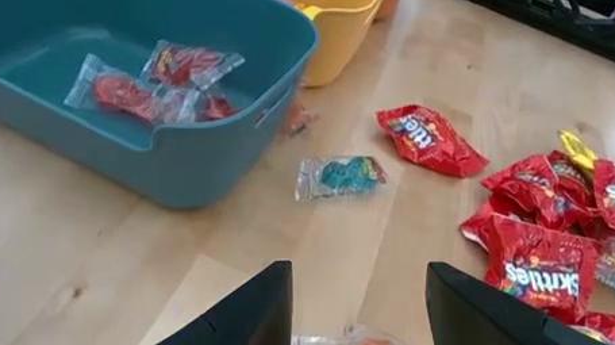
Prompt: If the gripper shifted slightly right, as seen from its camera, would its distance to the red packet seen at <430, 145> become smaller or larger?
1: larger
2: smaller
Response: 2

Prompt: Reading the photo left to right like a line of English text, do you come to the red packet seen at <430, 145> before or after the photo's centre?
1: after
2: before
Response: 1

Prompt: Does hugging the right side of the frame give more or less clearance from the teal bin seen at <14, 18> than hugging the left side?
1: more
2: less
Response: 1

